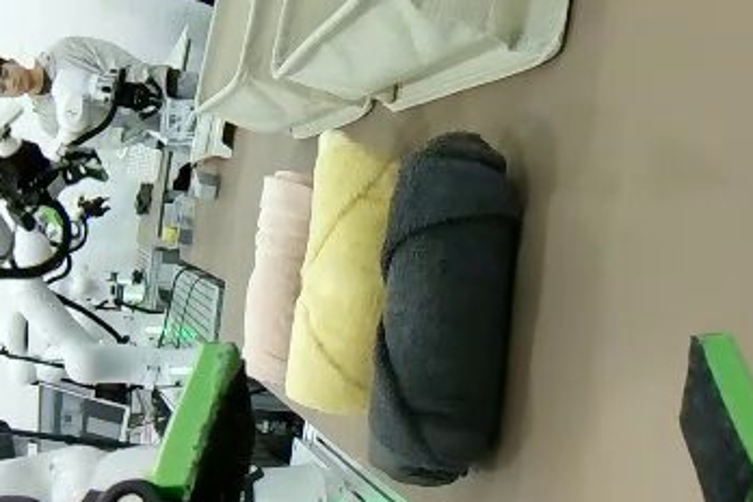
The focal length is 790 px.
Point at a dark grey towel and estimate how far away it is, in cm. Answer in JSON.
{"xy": [453, 213], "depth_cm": 45.5}
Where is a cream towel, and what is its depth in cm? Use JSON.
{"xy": [286, 204], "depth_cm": 77.9}
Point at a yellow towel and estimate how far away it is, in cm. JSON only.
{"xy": [353, 180], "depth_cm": 61.4}
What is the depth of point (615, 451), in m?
0.378
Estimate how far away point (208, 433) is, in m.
0.111
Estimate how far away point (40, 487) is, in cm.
86.6
